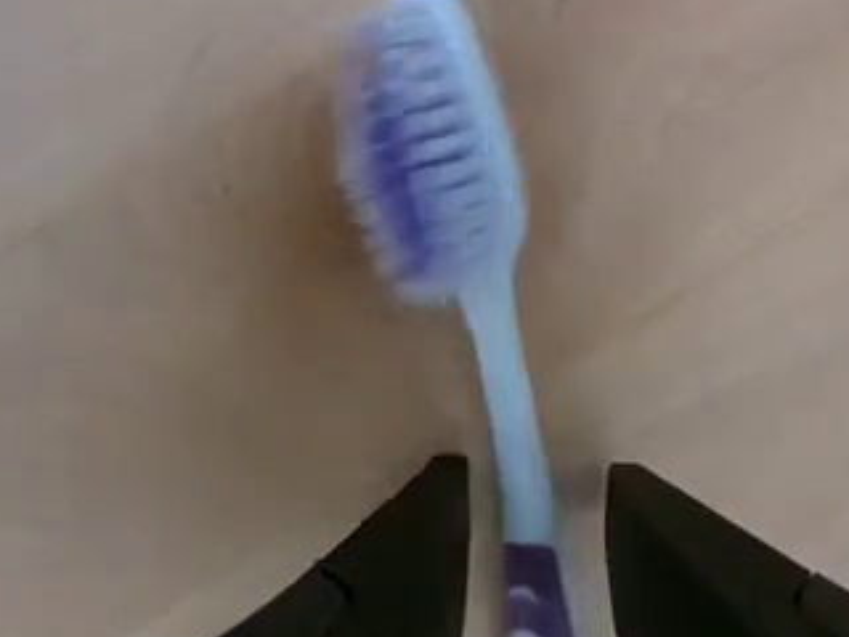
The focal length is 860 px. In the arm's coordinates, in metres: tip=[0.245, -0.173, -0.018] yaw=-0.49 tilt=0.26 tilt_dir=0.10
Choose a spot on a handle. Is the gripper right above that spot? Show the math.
Handle: at (516, 433)
Going straight down, the gripper lands at: (533, 498)
Error right in the image ≈ -0.004 m
Error up in the image ≈ 0.012 m
Image right, in the arm's axes = (cos(yaw), sin(yaw)) = (cos(-0.49), sin(-0.49)) = (0.882, -0.471)
Image up, in the arm's axes = (-sin(yaw), cos(yaw)) = (0.471, 0.882)
Move = error right * image right + error up * image up = -0.004 * (0.882, -0.471) + 0.012 * (0.471, 0.882) = (0.002, 0.012) m
Goal = tip + move = (0.245, -0.173) + (0.002, 0.012) = (0.247, -0.161) m
Distance to move = sqrt(0.002^2 + 0.012^2) = 0.012 m
Lined up (within 0.02 m)? 0.012 < 0.02, so yes
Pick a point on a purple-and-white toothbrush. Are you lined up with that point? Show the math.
Purple-and-white toothbrush: at (447, 155)
Going straight down, the gripper lands at: (533, 498)
Error right in the image ≈ -0.013 m
Error up in the image ≈ 0.043 m
Image right, in the arm's axes = (cos(yaw), sin(yaw)) = (cos(-0.49), sin(-0.49)) = (0.882, -0.471)
Image up, in the arm's axes = (-sin(yaw), cos(yaw)) = (0.471, 0.882)
Move = error right * image right + error up * image up = -0.013 * (0.882, -0.471) + 0.043 * (0.471, 0.882) = (0.009, 0.044) m
Goal = tip + move = (0.245, -0.173) + (0.009, 0.044) = (0.254, -0.129) m
Distance to move = sqrt(0.009^2 + 0.044^2) = 0.045 m
Lined up (within 0.02 m)? 0.045 >= 0.02, so no
